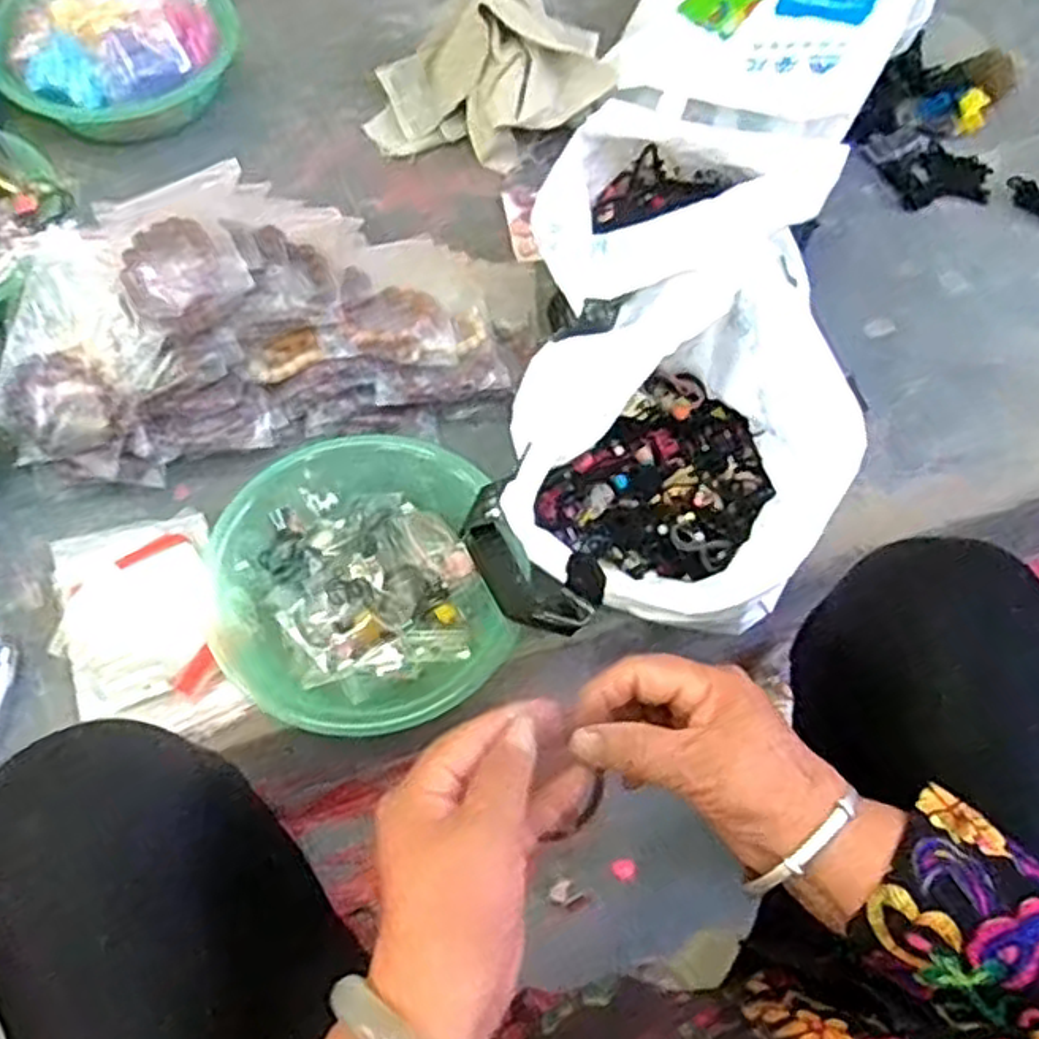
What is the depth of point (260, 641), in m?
0.669
